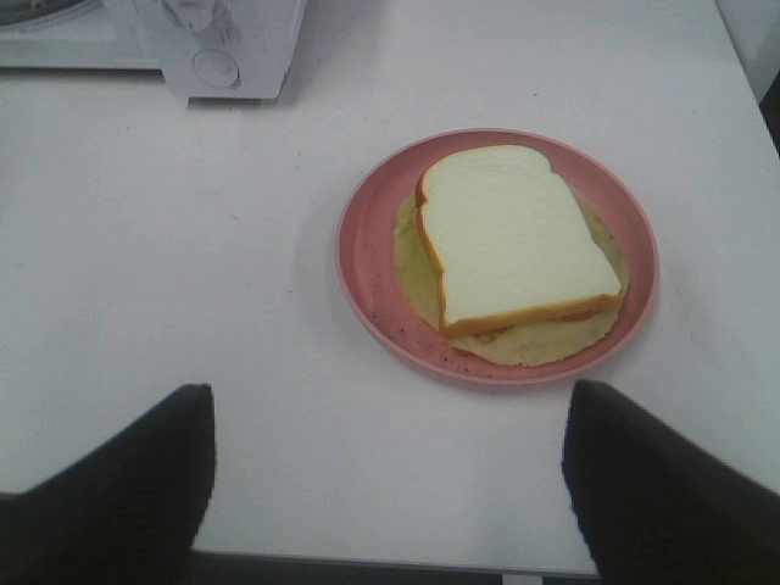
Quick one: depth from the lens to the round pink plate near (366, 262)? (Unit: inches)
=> 16.8
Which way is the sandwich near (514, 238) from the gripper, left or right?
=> right
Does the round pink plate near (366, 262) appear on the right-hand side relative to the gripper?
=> Nope.
